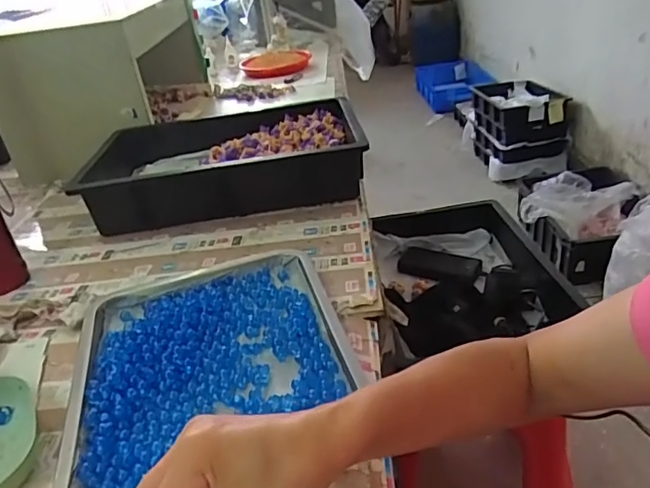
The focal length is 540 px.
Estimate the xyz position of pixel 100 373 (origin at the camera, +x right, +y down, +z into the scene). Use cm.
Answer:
(-21.5, 12.5, 52.1)

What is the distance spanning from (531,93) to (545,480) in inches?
64.60

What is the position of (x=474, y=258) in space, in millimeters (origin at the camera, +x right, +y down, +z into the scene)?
(293, 29, 1051)

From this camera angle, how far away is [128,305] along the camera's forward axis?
2.061 ft

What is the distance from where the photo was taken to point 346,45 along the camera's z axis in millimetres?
2240

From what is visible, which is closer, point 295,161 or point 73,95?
point 295,161

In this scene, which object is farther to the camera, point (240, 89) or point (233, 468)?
point (240, 89)

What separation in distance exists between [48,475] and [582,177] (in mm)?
1829

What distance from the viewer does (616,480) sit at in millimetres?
1114

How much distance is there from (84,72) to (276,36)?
975mm

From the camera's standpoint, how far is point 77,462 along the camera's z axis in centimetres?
44.0

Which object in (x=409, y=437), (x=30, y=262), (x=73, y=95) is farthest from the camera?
(x=73, y=95)

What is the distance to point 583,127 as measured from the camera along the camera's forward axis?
7.029 feet

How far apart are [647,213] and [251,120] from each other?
107.4 centimetres

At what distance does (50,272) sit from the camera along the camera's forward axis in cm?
75.8

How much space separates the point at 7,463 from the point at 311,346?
0.925 feet

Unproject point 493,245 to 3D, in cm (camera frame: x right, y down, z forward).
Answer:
(33.6, 0.4, 107.0)

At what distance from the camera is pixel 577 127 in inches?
84.11

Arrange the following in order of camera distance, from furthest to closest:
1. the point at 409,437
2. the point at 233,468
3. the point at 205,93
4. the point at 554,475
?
the point at 205,93
the point at 554,475
the point at 409,437
the point at 233,468

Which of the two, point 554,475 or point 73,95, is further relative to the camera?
point 73,95

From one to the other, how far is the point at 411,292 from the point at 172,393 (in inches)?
22.63

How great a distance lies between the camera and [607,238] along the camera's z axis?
1.610 metres

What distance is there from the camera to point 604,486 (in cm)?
110.5
